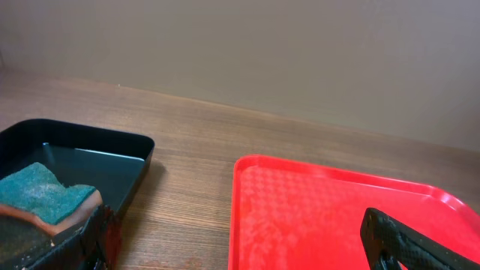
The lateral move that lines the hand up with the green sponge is 210 millimeters to the left.
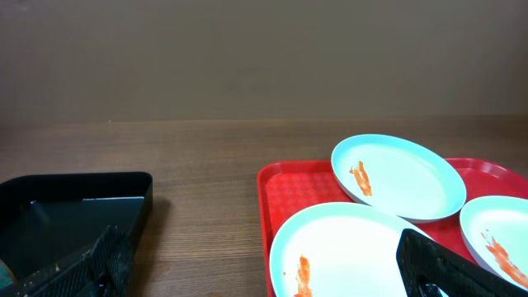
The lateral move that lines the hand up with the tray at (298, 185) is 51 millimeters to the right.
